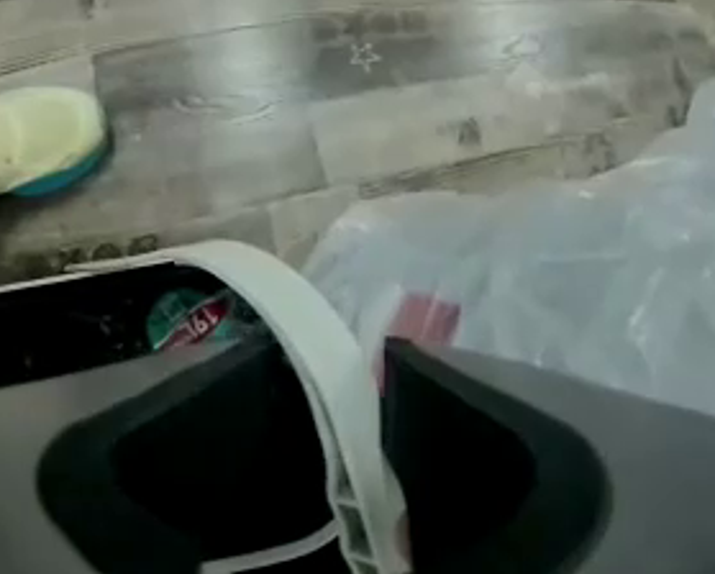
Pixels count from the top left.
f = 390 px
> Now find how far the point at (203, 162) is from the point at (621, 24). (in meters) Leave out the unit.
0.686
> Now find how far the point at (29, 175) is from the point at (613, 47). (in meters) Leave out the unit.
0.798
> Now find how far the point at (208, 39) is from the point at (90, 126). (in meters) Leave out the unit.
0.156
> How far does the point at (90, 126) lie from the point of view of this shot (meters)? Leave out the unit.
0.300
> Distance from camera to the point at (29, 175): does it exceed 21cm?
yep
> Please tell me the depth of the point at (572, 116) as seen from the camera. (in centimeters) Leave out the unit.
45.7
